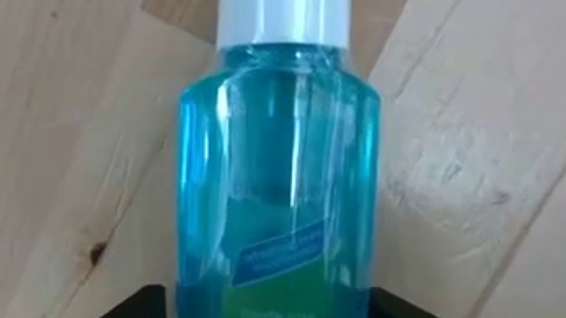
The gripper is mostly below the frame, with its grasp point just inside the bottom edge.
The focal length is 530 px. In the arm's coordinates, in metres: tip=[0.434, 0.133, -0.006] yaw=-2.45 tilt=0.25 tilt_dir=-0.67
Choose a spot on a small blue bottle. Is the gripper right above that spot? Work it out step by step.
Small blue bottle: pixel (279, 255)
Where the gripper would land: (263, 307)
Error right in the image ~ 0.001 m
Error up in the image ~ 0.014 m
Image right, in the arm's axes = (cos(yaw), sin(yaw)) = (cos(-2.45), sin(-2.45)) = (-0.770, -0.638)
Image up, in the arm's axes = (-sin(yaw), cos(yaw)) = (0.638, -0.770)
Move = error right * image right + error up * image up = 0.001 * (-0.770, -0.638) + 0.014 * (0.638, -0.770) = (0.008, -0.011) m
Goal = tip + move = (0.434, 0.133) + (0.008, -0.011) = (0.442, 0.122) m
Distance to move = sqrt(0.008**2 + (-0.011)**2) = 0.014 m
Lined up (within 0.02 m)? 0.014 < 0.02, so yes
